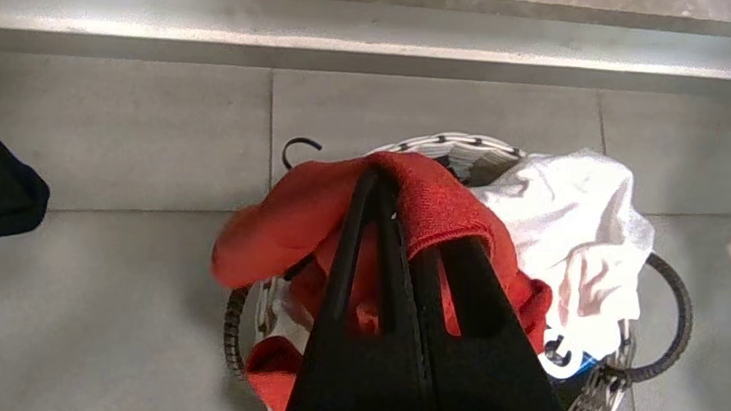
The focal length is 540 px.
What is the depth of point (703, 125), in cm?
105.1
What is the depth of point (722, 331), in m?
0.970
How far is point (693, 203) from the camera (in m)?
1.014
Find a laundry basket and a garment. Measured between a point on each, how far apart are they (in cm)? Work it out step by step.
Laundry basket: pixel (477, 157), depth ≈ 56.8 cm
Garment: pixel (558, 198), depth ≈ 53.9 cm
Difference across the image ≈ 8.6 cm
Depth difference = 56.8 - 53.9 = 2.9 cm
Total distance = sqrt(difference across the image^2 + depth difference^2) = sqrt(8.6^2 + 2.9^2) = 9.1 cm
